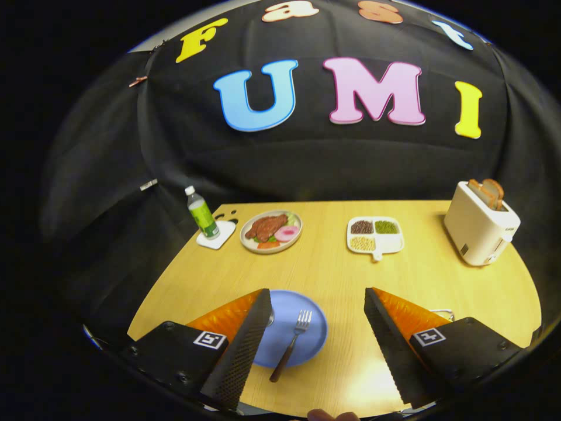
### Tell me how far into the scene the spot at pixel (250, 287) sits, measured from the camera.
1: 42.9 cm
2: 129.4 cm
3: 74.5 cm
1: 42.9 cm

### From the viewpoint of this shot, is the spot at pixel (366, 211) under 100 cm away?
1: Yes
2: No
1: Yes

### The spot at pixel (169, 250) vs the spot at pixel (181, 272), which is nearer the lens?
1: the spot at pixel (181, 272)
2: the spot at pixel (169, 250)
1: the spot at pixel (181, 272)

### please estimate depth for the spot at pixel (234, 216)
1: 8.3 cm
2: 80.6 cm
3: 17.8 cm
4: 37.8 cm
2: 80.6 cm

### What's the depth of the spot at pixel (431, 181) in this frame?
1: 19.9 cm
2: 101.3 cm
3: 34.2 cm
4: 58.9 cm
4: 58.9 cm

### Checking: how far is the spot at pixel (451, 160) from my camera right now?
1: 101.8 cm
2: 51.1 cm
2: 51.1 cm

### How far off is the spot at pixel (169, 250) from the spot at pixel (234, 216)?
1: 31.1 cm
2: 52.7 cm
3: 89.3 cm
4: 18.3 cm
2: 52.7 cm

